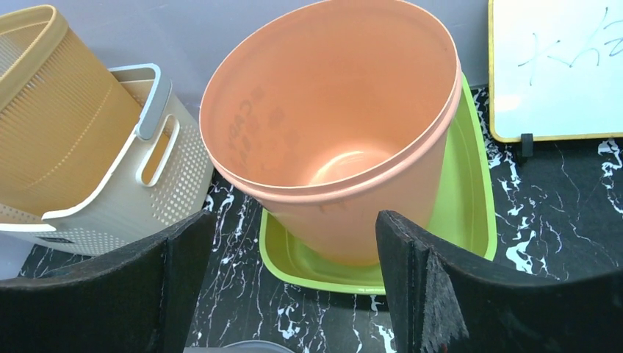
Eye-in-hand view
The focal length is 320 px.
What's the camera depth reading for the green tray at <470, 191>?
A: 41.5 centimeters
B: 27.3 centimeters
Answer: A
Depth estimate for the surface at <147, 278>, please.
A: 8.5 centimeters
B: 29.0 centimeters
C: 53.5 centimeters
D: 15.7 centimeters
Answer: A
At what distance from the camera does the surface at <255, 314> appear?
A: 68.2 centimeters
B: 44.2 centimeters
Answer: B
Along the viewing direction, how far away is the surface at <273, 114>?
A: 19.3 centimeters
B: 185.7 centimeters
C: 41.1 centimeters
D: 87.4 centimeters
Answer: C
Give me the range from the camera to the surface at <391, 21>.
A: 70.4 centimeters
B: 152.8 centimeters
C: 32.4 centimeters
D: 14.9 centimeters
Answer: C
